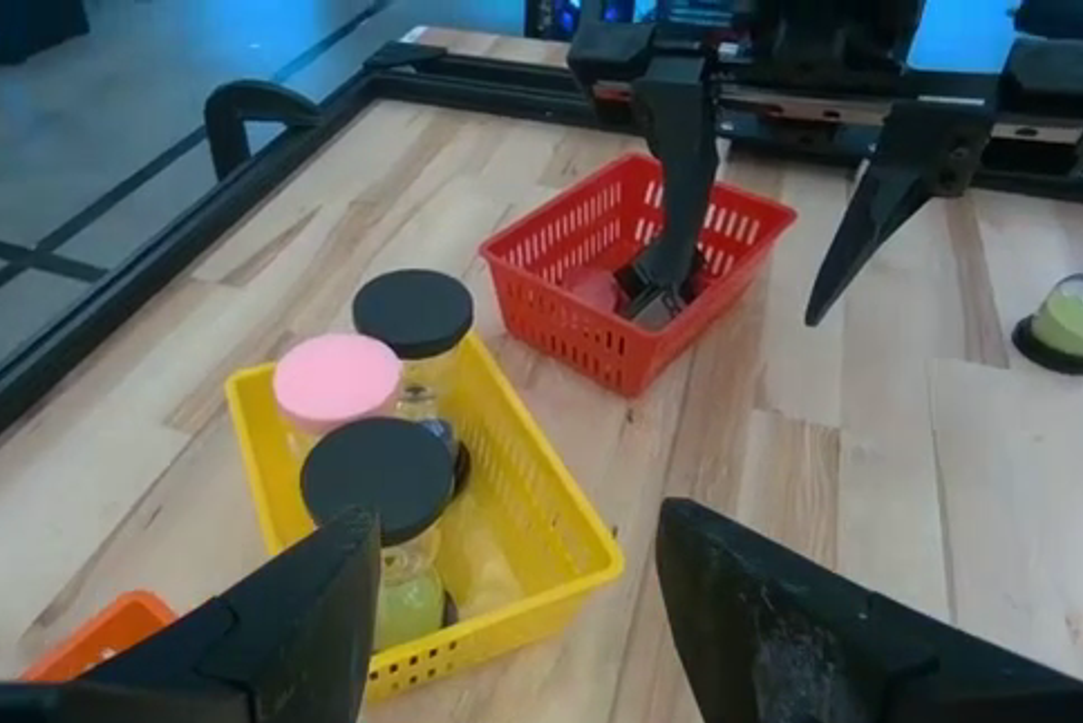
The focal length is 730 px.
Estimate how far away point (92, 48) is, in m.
3.14
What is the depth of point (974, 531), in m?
0.32
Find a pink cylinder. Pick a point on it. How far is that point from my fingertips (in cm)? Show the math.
Where the fingertips would meet: pixel (528, 537), depth ≈ 11.0 cm
Pink cylinder: pixel (338, 372), depth ≈ 25.0 cm
Forward = object depth - fingertip depth = 25.0 - 11.0 = 14.0 cm
Right of the fingertips ≈ -5.2 cm
Down from the fingertips ≈ -3.2 cm
Distance = √(forward² + right² + down²) = √(14.0² + (-5.2)² + (-3.2)²) = 15.3 cm
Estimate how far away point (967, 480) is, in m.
0.34
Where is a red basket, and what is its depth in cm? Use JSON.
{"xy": [587, 231], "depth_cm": 45.1}
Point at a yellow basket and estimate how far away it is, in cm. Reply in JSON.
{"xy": [529, 545], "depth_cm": 30.8}
